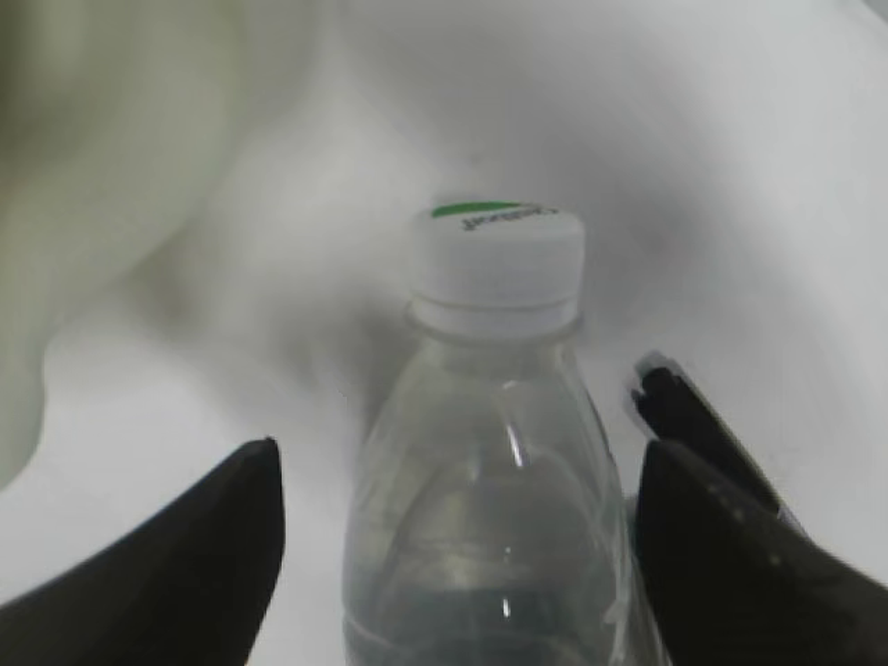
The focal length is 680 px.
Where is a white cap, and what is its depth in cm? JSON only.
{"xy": [494, 267], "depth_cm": 15.2}
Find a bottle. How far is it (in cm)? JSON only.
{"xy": [489, 554], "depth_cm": 17.2}
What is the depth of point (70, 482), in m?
0.167
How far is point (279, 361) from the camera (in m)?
0.159
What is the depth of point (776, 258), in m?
0.159
